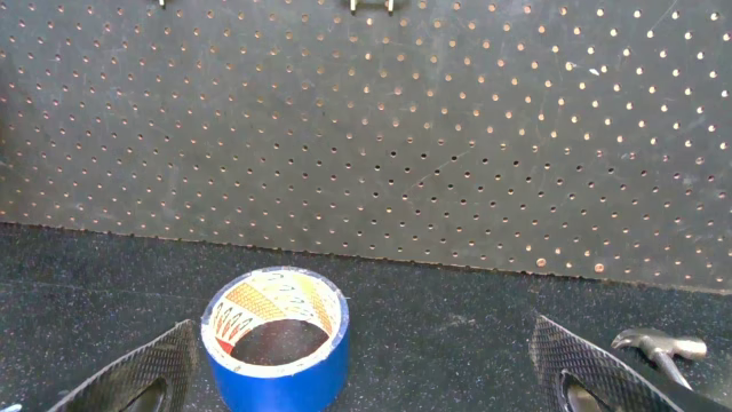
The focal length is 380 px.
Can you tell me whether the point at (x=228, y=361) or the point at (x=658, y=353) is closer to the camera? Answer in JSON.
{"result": "point at (x=228, y=361)"}

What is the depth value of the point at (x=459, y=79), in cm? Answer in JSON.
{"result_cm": 28.9}

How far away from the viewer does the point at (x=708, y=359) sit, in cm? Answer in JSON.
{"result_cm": 26.8}

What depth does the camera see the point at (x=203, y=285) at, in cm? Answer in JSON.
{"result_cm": 32.5}

